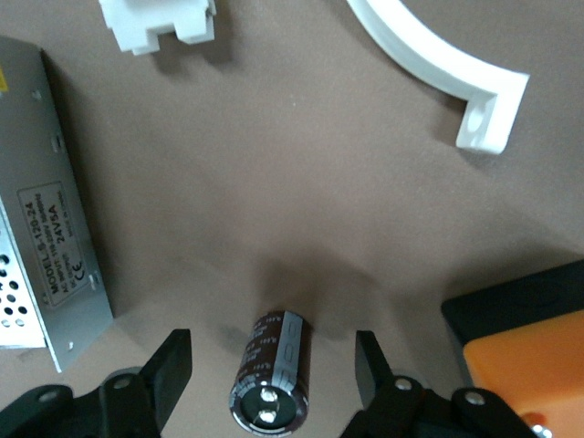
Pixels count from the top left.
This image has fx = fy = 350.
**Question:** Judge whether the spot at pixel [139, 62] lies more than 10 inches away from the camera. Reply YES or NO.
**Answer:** NO

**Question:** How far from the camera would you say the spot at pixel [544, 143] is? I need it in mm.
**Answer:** ~137 millimeters

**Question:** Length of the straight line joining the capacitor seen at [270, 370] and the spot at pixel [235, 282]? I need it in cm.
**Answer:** ~4.9 centimeters

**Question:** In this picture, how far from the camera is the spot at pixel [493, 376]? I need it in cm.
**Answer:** ~11.3 centimeters

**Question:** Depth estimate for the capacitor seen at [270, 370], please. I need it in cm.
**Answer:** ~12.7 centimeters

